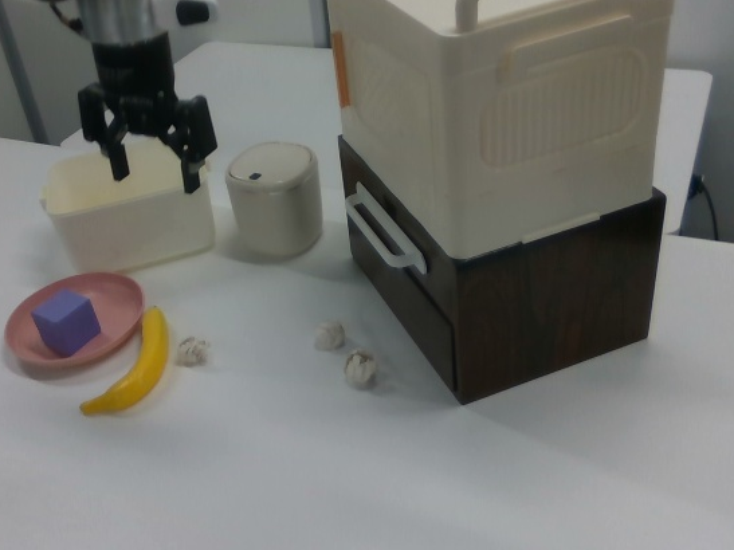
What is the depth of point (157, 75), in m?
0.790
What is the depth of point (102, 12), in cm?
74.2
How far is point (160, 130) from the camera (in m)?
0.818
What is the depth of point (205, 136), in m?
0.828
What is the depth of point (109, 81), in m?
0.787
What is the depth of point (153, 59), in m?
0.780
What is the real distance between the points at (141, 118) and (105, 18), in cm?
11.1
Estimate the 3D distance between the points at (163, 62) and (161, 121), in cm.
6.1
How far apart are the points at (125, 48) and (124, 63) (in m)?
0.015
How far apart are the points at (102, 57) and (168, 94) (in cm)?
7.2
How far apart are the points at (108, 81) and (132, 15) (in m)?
0.075
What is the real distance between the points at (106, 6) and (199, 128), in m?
0.144
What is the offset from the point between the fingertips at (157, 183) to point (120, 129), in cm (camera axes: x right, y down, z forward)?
-3.2, -5.3, -3.8
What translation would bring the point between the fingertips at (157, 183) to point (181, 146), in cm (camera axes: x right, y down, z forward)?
3.4, -3.4, -5.5
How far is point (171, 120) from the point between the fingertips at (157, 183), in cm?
8.1
